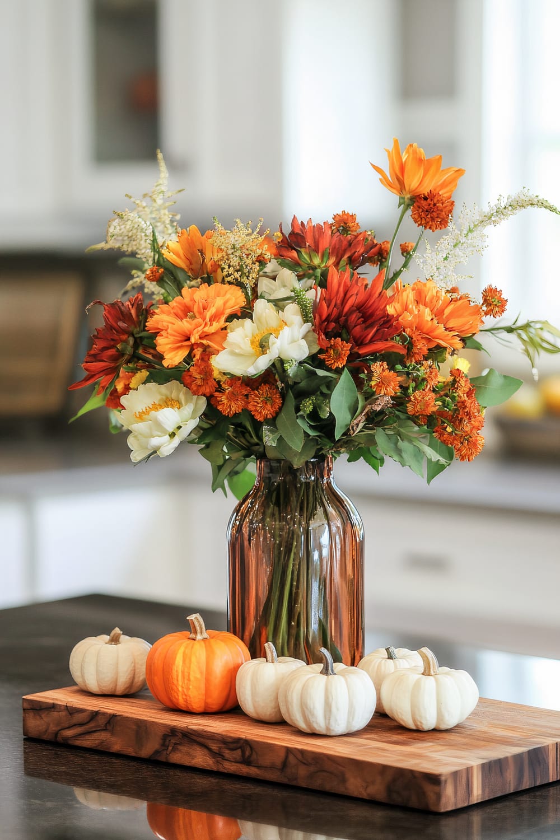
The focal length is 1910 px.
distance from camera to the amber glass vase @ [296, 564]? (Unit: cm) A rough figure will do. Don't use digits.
One hundred sixty-six centimetres
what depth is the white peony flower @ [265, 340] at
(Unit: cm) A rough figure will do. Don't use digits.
One hundred fifty-nine centimetres
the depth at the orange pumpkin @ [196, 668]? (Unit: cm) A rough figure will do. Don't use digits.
One hundred sixty-two centimetres
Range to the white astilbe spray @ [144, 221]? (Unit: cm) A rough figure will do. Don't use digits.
One hundred seventy-four centimetres
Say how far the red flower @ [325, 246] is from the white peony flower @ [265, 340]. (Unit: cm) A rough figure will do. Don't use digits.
Twelve centimetres
